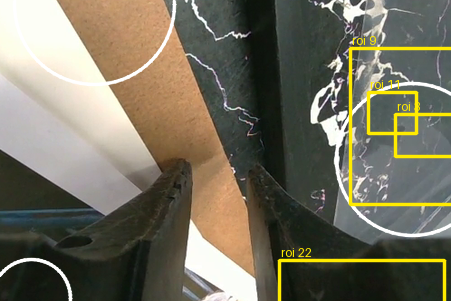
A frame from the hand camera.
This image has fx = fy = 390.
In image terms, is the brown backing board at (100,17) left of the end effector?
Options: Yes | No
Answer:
Yes
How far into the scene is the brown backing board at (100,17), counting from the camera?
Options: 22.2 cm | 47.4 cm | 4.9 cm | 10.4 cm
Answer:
10.4 cm
